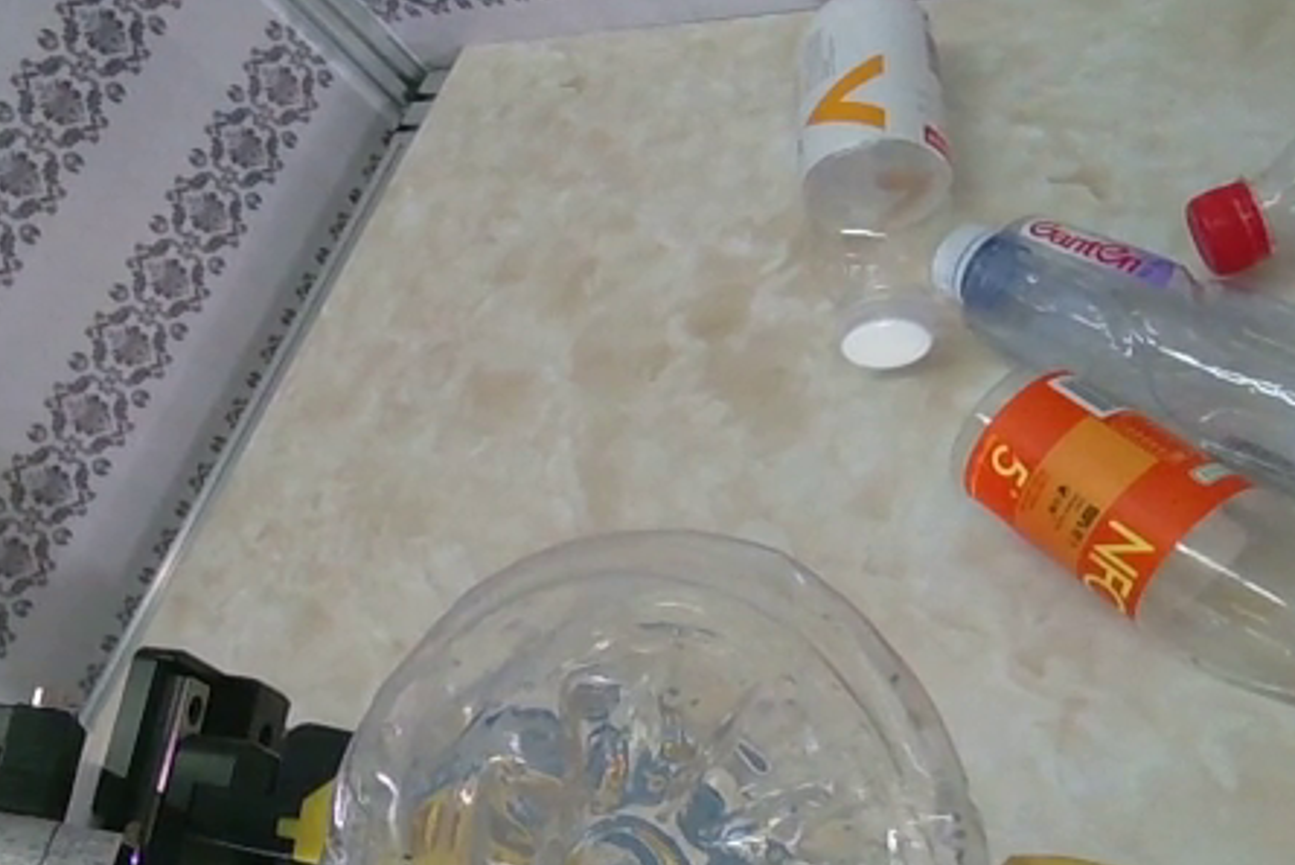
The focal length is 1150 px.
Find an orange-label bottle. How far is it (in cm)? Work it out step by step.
Pixel: (1098, 487)
Endpoints: (1004, 407), (1176, 541)
Size in pixels = sqrt((1176 - 1004)^2 + (541 - 407)^2) = 218 px
True size ≈ 7.3 cm
Depth = focal length * true size / size in pixels = 1150 * 7.3 / 218 = 38.5 cm
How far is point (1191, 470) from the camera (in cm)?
36.8
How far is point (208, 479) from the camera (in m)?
0.891
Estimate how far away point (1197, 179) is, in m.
0.468
